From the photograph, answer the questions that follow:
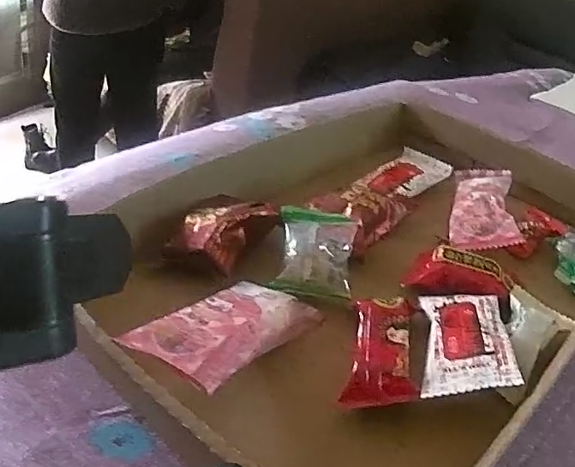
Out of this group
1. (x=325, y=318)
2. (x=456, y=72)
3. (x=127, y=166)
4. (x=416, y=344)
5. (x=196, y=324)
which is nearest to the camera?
(x=196, y=324)

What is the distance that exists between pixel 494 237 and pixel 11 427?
10.07 inches

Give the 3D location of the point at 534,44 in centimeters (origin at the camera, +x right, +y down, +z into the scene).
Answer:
(73.7, -63.6, 148.3)

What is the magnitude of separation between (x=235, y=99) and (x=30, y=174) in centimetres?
106.4

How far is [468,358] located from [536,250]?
0.447ft

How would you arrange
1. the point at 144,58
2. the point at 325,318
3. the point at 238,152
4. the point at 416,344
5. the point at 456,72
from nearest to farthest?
the point at 416,344 → the point at 325,318 → the point at 238,152 → the point at 144,58 → the point at 456,72

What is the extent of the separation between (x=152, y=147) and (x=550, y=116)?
16.37 inches

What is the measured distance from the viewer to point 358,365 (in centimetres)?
19.4

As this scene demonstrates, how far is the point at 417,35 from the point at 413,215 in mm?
1545

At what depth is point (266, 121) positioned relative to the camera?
41.8 cm

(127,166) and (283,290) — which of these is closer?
(283,290)

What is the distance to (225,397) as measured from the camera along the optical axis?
0.654 feet

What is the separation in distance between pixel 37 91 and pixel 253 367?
309.9 centimetres

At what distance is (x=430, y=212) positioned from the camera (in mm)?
319

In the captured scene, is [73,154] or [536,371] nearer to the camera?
[536,371]

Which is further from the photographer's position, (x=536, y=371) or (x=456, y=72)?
(x=456, y=72)

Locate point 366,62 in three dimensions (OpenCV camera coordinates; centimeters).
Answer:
(20.5, -50.1, 147.4)

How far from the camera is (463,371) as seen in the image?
186mm

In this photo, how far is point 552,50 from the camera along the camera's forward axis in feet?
4.740

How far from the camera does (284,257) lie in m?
0.248

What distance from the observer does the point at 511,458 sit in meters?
0.176

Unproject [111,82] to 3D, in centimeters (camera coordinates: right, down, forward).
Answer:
(-53.1, -44.8, 145.6)

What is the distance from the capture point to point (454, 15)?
1699 millimetres
